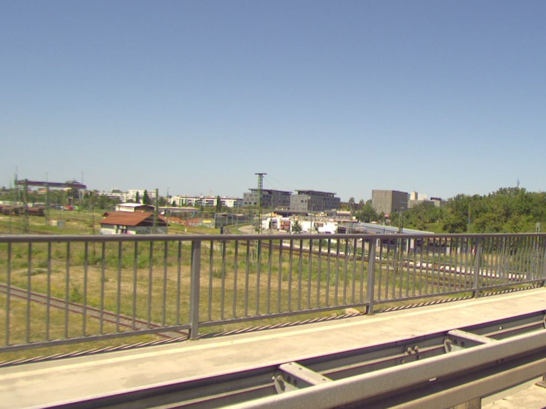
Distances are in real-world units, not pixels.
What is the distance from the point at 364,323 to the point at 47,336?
2333cm

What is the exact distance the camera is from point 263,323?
41.2 metres

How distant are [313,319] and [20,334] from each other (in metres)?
21.3

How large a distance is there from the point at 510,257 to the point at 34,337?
35.7 m

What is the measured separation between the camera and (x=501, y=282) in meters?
8.06

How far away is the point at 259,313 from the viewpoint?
45944mm

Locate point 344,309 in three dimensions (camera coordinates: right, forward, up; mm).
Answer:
(6369, 44500, -8876)

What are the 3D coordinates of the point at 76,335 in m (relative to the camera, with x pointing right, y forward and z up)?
(-13.39, 37.70, -8.78)

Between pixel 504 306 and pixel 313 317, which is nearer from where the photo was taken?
pixel 504 306

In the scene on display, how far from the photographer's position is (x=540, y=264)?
29.0 ft

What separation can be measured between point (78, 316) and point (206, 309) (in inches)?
397

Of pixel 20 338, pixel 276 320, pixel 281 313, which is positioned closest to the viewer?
pixel 20 338

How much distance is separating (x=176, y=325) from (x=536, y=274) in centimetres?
3630

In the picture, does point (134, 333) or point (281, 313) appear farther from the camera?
point (281, 313)

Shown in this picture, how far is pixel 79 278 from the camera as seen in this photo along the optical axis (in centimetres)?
6407

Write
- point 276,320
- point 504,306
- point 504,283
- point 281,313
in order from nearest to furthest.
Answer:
1. point 504,306
2. point 504,283
3. point 276,320
4. point 281,313

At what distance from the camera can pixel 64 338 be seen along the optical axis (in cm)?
3681

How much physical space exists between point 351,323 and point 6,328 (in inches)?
1000

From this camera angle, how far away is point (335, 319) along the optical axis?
43.8 meters

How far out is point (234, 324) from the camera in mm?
40925

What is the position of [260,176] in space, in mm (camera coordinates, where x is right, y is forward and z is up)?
(-1617, 77507, 3994)

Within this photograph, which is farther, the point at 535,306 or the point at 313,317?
the point at 313,317

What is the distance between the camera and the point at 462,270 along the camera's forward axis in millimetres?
7418
